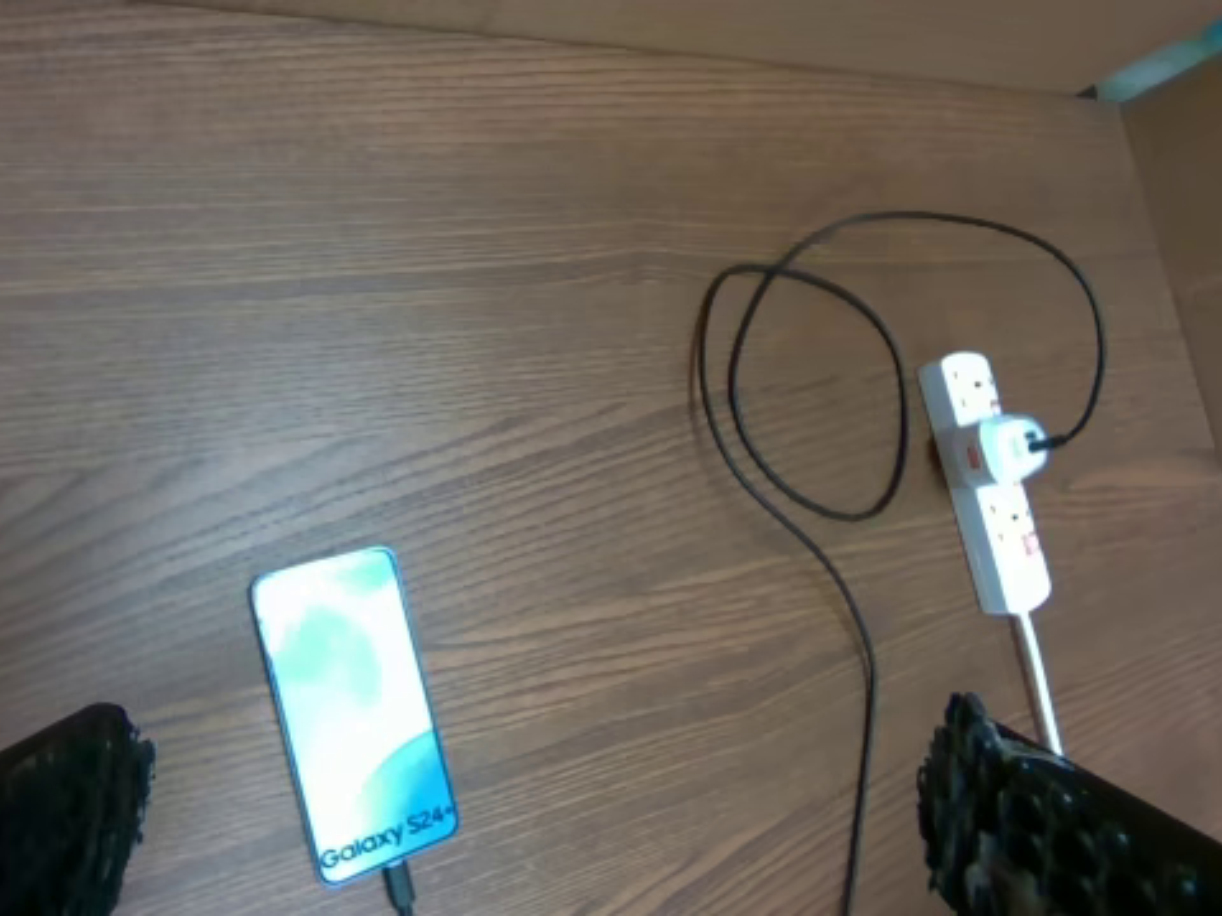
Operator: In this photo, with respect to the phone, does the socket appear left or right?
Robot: right
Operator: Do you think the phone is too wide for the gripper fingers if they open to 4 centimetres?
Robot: yes
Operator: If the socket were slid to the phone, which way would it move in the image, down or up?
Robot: down
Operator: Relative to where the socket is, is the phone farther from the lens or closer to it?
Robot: closer
